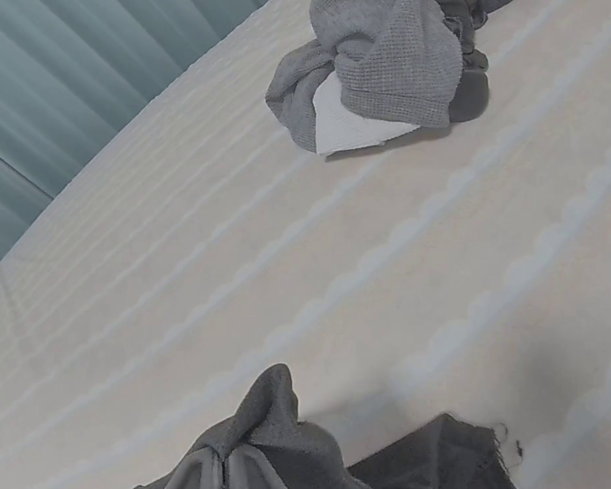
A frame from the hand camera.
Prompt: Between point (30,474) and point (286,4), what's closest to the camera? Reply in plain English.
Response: That would be point (30,474).

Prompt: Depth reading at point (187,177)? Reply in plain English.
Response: 462 mm from the camera.

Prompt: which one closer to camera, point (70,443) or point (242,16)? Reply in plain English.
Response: Looks like point (70,443).

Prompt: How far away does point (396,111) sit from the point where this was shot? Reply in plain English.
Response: 265 mm or so.

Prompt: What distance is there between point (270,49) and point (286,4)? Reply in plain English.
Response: It's about 329 mm.

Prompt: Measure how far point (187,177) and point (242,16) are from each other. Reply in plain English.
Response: ~1150 mm

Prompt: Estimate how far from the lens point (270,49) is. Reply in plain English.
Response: Roughly 643 mm from the viewpoint.

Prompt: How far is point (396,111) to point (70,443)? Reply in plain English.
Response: ~431 mm

